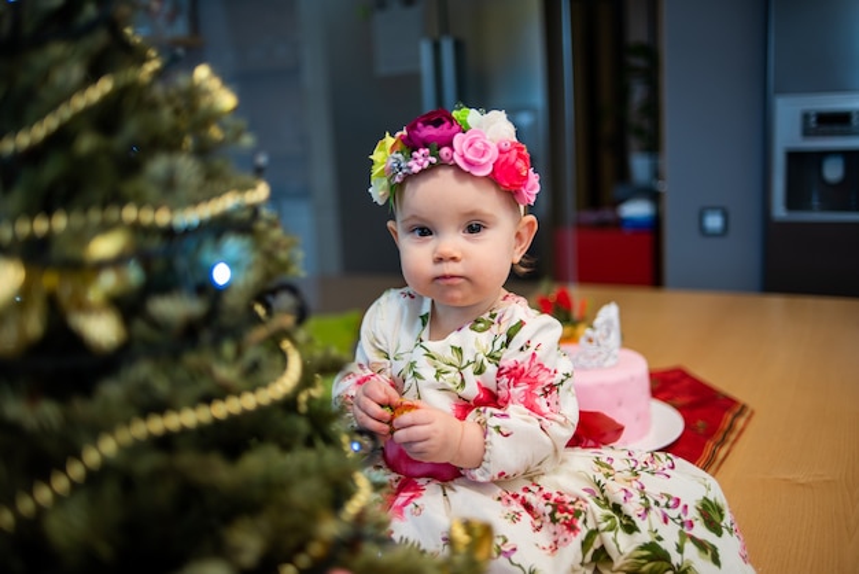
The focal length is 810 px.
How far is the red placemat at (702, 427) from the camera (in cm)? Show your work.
Endpoints: (650, 372), (745, 427)
Physical size ~ 18.0 cm
Size in the image = sqrt((745 - 650)**2 + (427 - 372)**2) = 110 px
Distance from the camera = focal length * physical size / size in the image = 810 * 18.0 / 110 = 132.5 cm
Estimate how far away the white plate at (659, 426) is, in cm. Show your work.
Endpoints: (668, 404), (632, 449)
Physical size ~ 9.0 cm
Size in the image = sqrt((668 - 632)**2 + (449 - 404)**2) = 58 px
Distance from the camera = focal length * physical size / size in the image = 810 * 9.0 / 58 = 125.7 cm
